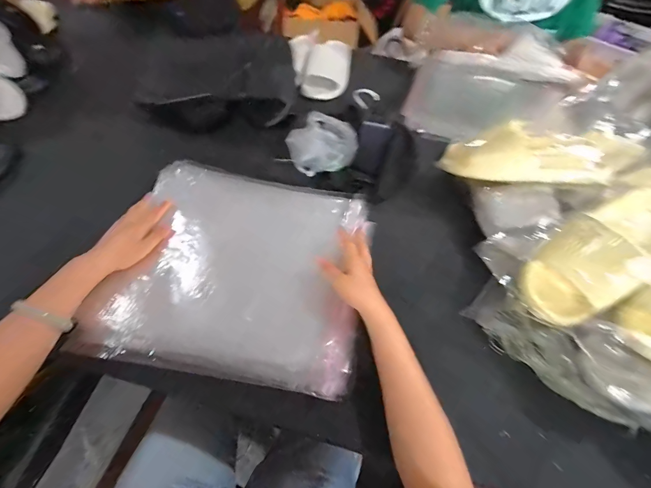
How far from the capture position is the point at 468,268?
0.49m

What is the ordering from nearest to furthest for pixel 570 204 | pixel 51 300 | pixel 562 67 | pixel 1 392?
pixel 1 392 → pixel 51 300 → pixel 570 204 → pixel 562 67

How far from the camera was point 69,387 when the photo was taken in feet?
2.22

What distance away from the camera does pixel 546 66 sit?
0.61 m

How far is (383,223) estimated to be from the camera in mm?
574

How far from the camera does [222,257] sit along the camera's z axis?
477mm

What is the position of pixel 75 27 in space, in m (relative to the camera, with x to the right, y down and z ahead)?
(-0.631, -0.545, 0.735)

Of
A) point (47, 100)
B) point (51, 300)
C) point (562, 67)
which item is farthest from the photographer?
point (47, 100)

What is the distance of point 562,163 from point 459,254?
219 mm

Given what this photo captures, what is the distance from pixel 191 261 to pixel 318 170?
11.11 inches

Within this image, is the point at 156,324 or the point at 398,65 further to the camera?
the point at 398,65

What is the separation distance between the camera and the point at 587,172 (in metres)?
0.46

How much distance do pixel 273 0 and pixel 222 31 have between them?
775 millimetres

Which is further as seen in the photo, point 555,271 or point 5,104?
point 5,104

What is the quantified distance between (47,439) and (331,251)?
0.81m

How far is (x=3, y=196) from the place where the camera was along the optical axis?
58.0cm

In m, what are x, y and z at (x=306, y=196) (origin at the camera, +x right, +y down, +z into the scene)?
(-0.035, -0.088, 0.539)

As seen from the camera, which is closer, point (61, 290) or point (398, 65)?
point (61, 290)

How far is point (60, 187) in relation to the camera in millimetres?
644

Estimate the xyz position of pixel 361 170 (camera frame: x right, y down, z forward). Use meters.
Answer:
(0.071, -0.148, 0.585)

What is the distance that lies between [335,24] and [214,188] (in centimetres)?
218.1

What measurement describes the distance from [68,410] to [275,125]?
840 millimetres

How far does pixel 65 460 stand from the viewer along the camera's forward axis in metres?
0.92
